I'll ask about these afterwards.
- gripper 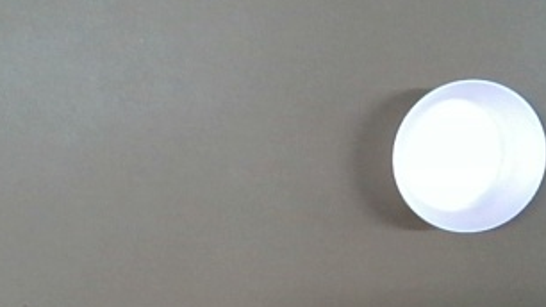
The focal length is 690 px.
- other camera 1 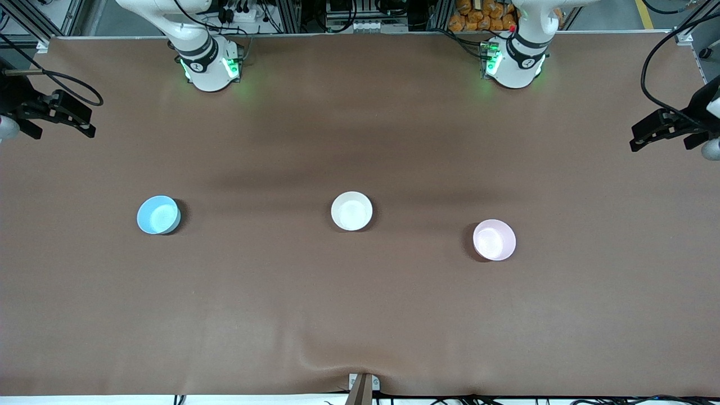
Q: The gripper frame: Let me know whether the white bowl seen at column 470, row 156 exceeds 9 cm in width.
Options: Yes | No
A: Yes
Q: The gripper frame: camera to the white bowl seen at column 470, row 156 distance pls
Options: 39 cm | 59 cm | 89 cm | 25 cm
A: 59 cm
